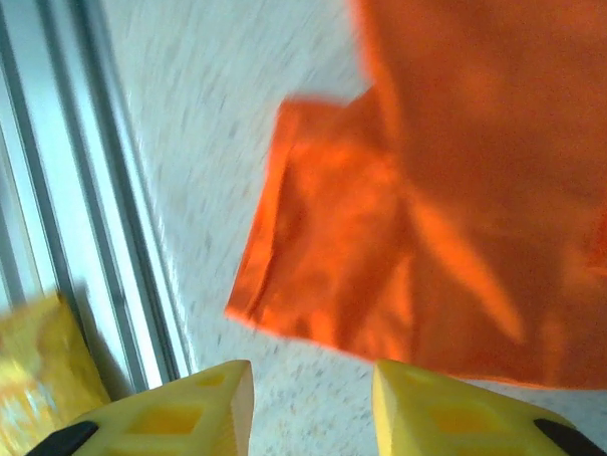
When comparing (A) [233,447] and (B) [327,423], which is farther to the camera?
(B) [327,423]

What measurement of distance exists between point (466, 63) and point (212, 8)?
0.168 metres

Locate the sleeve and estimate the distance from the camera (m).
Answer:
(325, 249), 0.246 m

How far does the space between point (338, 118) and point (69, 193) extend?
17.6cm

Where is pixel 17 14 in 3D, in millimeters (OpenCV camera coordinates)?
(-179, -134, 248)

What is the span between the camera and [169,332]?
0.249 meters

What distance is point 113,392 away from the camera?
9.59 inches

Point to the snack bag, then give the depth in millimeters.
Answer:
[19,391], 215 millimeters

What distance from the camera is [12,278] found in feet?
0.800

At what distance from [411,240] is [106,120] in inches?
8.18

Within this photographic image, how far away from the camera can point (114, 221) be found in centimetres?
24.8

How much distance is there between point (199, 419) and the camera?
2.57 inches

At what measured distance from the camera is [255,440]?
248 millimetres

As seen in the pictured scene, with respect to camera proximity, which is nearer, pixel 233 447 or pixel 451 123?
pixel 233 447

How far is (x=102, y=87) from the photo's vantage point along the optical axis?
0.819 ft

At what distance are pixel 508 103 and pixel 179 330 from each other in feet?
0.848

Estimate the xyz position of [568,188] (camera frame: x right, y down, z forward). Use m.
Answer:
(0.174, -0.026, 0.255)

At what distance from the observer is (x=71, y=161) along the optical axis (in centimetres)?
24.7
